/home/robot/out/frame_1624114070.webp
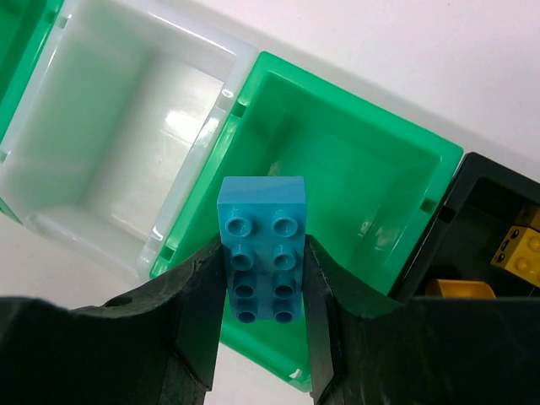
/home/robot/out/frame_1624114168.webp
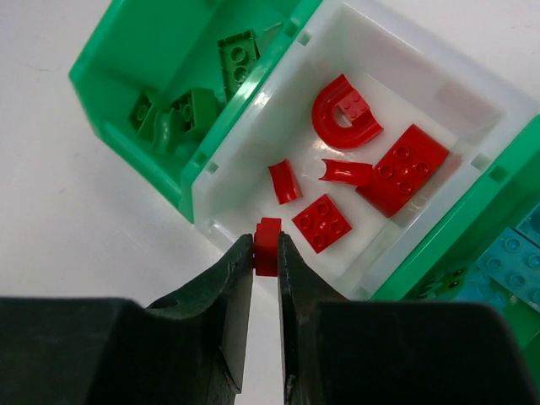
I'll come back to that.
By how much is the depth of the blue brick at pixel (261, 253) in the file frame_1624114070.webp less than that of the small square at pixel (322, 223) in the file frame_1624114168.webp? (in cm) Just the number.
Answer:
11.3
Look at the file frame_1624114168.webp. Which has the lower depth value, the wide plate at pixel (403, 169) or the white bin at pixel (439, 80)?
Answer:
white bin
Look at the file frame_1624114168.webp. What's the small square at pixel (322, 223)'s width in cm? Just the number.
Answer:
3.2
